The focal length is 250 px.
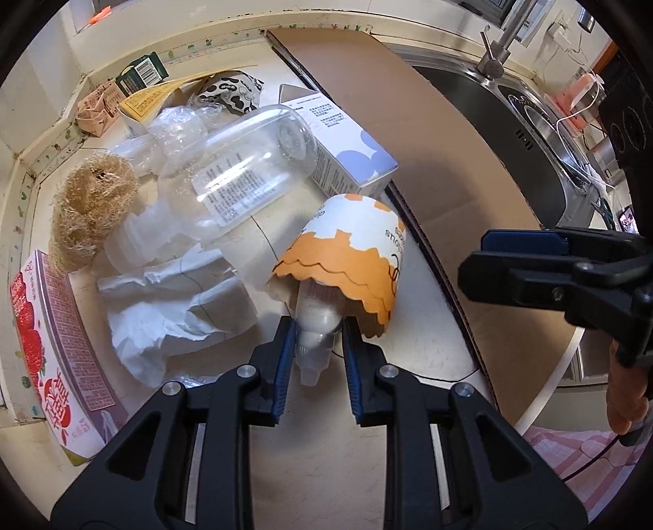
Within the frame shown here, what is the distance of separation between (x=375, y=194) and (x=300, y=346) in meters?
0.103

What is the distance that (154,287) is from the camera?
106 mm

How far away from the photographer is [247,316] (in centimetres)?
11.9

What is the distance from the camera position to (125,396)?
10.3 cm

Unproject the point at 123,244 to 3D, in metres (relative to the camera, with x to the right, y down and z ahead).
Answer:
(-0.103, -0.007, 0.102)

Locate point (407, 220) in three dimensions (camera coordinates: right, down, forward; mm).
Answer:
(59, -26, 166)

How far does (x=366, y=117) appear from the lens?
0.637 ft

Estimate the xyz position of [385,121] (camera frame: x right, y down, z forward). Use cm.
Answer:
(5.7, -12.1, 19.7)

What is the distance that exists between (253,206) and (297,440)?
0.476 ft

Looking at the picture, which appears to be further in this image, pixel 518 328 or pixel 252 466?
pixel 518 328

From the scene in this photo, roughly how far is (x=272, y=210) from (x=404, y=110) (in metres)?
0.170

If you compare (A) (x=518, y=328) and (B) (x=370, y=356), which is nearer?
(B) (x=370, y=356)

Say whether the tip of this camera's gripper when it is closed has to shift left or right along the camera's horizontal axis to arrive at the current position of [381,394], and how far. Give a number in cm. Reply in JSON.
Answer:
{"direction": "right", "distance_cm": 2.0}

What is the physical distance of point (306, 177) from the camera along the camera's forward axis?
159 millimetres

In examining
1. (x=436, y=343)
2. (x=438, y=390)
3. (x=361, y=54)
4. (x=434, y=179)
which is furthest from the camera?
(x=361, y=54)

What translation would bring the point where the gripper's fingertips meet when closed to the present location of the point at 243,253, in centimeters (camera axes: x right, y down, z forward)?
(-4.6, -3.7, 1.5)

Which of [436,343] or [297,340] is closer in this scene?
[297,340]

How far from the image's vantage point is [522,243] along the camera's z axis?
103mm

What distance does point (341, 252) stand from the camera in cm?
9.6

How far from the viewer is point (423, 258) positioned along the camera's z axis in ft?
0.528

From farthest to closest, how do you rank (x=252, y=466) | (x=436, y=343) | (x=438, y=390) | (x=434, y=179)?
1. (x=434, y=179)
2. (x=436, y=343)
3. (x=252, y=466)
4. (x=438, y=390)

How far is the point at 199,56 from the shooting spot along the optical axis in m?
0.226

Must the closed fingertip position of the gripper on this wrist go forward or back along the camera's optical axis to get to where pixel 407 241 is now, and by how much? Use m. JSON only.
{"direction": "forward", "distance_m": 0.033}

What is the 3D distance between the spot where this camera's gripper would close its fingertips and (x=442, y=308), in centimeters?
8.3

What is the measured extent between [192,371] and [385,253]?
0.391ft

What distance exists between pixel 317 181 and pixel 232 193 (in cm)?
5.6

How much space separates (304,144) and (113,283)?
5.27 inches
